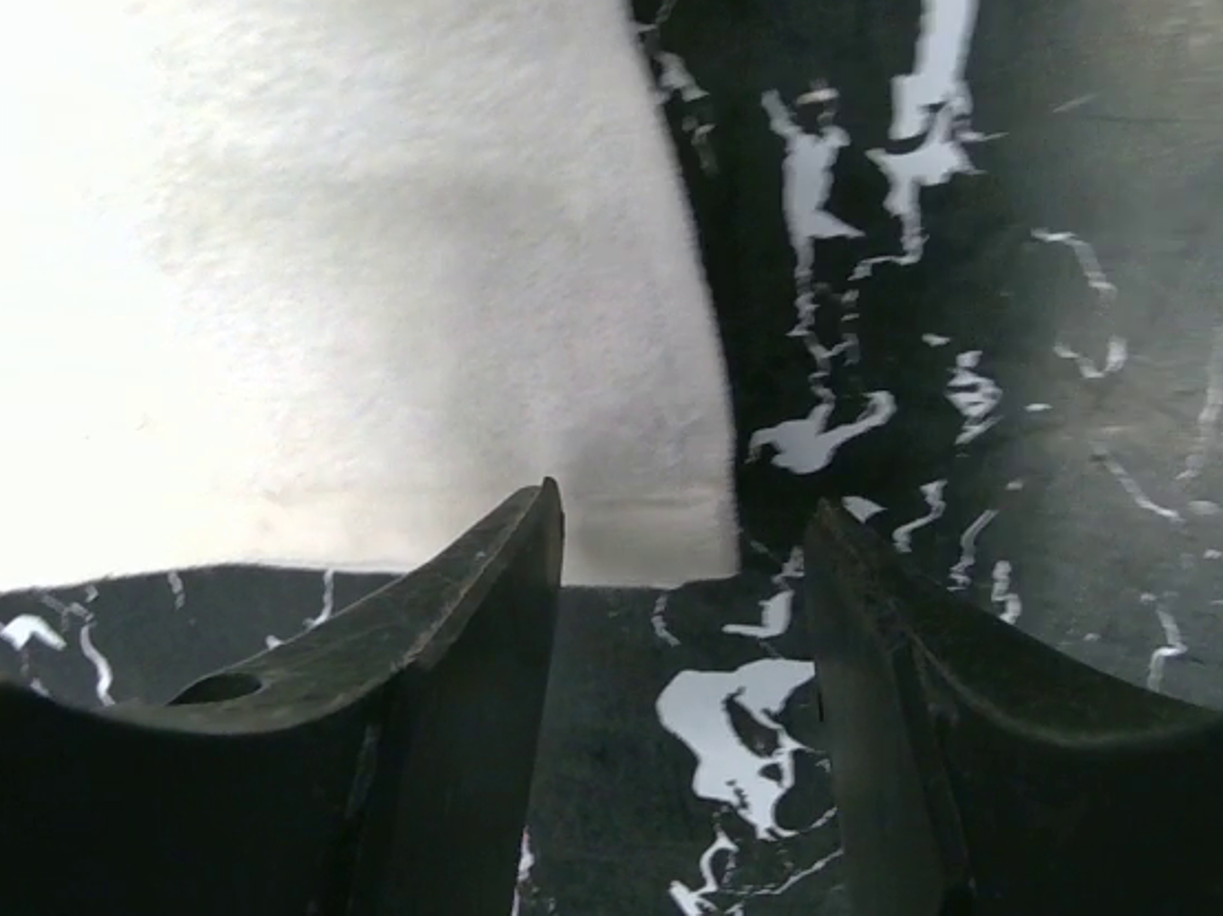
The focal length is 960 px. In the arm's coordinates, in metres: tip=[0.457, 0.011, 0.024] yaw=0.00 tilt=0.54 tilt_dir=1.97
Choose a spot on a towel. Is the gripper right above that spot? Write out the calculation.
Towel: pixel (237, 281)
Spot straight below the gripper: (689, 495)
Error right in the image ≈ -0.073 m
Error up in the image ≈ 0.033 m
Image right, in the arm's axes = (cos(yaw), sin(yaw)) = (cos(0.00), sin(0.00)) = (1.000, 0.000)
Image up, in the arm's axes = (-sin(yaw), cos(yaw)) = (0.000, 1.000)
Move = error right × image right + error up × image up = -0.073 × (1.000, 0.000) + 0.033 × (0.000, 1.000) = (-0.073, 0.033) m
Goal = tip + move = (0.457, 0.011) + (-0.073, 0.033) = (0.384, 0.044) m
Length of the move = √((-0.073)² + 0.033²) = 0.080 m
Lined up (within 0.02 m)? 0.080 ≥ 0.02, so no
